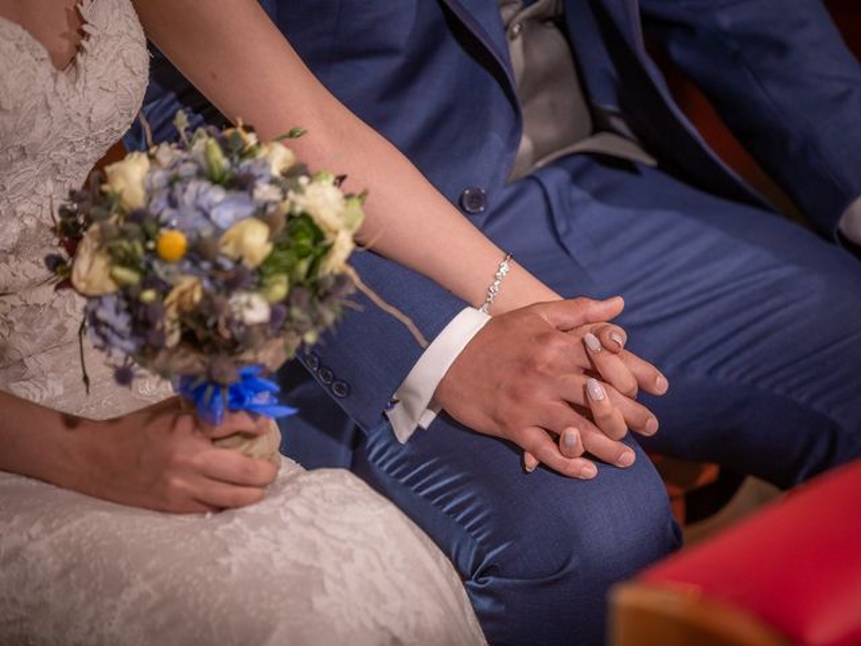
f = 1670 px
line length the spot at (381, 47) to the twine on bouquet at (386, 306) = 26 cm.
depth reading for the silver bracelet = 140 cm.
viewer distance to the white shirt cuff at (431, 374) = 135 cm.
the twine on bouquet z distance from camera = 136 cm.
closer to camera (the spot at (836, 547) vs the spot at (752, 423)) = The spot at (836, 547).
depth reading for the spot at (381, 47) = 148 cm.
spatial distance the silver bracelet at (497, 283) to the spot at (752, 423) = 30 cm.
